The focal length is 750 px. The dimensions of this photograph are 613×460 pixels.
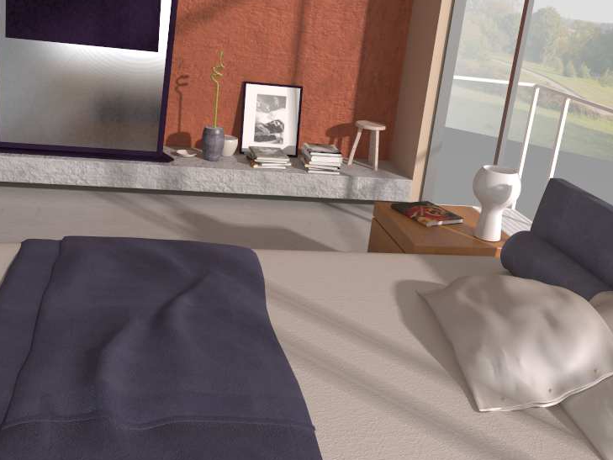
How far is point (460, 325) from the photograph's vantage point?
2.40 meters

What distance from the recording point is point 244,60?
5.63 meters

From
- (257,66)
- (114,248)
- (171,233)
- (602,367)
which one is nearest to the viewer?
(602,367)

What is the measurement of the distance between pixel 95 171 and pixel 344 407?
356 centimetres

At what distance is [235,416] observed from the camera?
189 centimetres

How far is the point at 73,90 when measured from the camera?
5.01 m

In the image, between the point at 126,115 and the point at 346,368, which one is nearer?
the point at 346,368

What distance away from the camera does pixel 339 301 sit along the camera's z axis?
267cm

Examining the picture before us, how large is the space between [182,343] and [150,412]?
1.04 ft

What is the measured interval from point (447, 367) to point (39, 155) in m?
3.69

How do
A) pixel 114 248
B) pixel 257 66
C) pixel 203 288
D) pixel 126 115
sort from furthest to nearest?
pixel 257 66
pixel 126 115
pixel 114 248
pixel 203 288

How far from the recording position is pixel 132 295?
2.45m

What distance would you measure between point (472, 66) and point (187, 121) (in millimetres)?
17736

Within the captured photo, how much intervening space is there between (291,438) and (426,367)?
0.60m

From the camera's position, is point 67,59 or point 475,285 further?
point 67,59

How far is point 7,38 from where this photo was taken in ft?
15.9

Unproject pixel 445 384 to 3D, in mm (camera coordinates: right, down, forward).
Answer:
(408, 453, 2200)

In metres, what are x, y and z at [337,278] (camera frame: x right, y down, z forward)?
(0.12, 0.19, 2.86)

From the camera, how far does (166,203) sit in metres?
5.27

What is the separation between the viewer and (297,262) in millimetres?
2972

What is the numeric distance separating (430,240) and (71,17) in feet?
9.65

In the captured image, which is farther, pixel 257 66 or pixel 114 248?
pixel 257 66

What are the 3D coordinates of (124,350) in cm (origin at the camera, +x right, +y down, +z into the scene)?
(-50, 33, 209)
